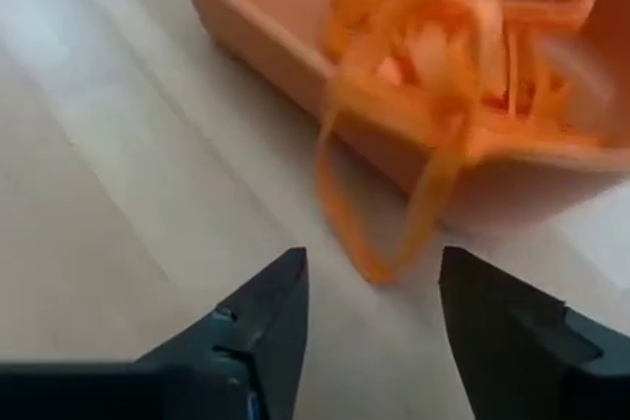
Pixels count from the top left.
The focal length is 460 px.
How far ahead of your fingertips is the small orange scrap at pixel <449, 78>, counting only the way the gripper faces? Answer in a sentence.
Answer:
To be level with the small orange scrap at pixel <449, 78>, the gripper must still advance 1.9 centimeters.
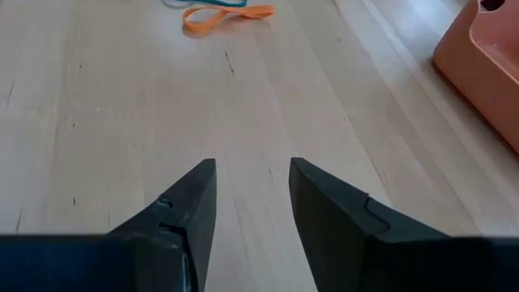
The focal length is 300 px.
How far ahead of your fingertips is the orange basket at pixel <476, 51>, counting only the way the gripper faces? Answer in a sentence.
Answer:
To be level with the orange basket at pixel <476, 51>, the gripper must still advance 12.8 centimeters.
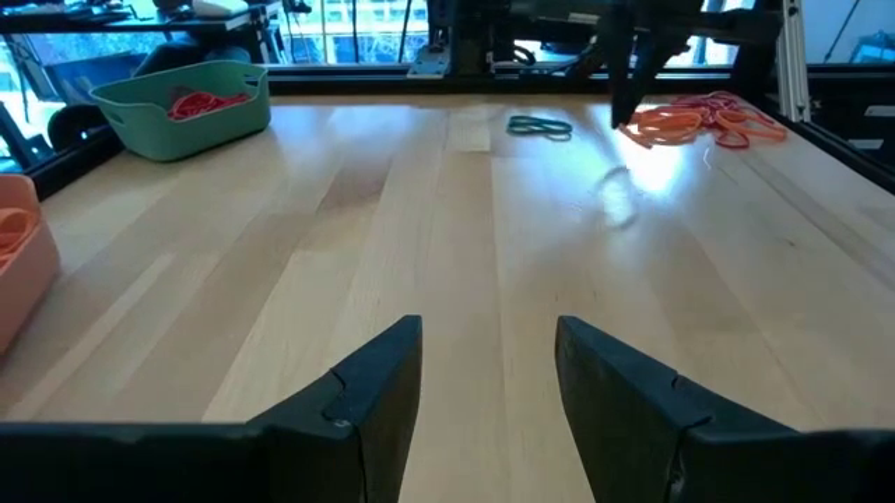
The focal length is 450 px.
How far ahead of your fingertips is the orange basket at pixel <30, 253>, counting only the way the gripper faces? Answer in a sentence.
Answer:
To be level with the orange basket at pixel <30, 253>, the gripper must still advance 14.2 centimeters.
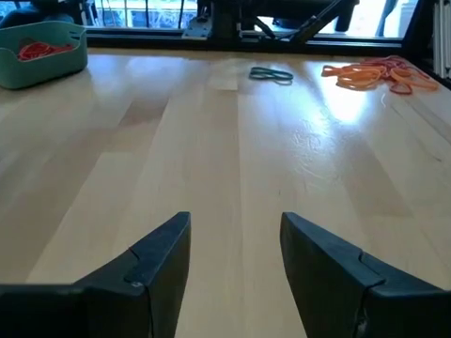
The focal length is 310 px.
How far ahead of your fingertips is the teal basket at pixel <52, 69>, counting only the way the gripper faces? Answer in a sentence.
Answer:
To be level with the teal basket at pixel <52, 69>, the gripper must still advance 36.4 centimeters.
